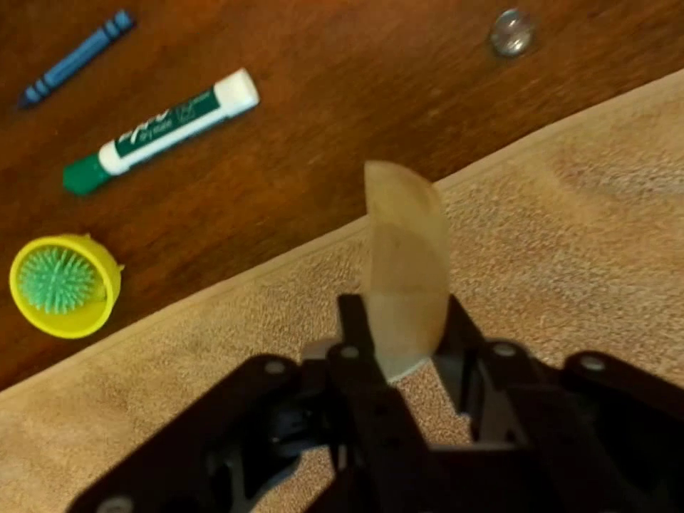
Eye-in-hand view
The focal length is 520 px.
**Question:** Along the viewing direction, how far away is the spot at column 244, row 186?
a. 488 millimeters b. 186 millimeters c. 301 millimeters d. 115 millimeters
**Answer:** c

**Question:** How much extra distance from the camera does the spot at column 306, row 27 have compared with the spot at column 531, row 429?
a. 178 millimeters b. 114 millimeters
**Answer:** a

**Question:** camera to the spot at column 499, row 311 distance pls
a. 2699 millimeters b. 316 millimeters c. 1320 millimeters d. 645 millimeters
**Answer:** b

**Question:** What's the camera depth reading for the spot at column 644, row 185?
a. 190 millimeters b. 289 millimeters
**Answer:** b

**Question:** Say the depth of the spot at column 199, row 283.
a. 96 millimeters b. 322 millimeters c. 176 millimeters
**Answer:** b

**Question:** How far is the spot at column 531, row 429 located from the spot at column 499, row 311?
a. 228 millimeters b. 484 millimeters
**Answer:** a

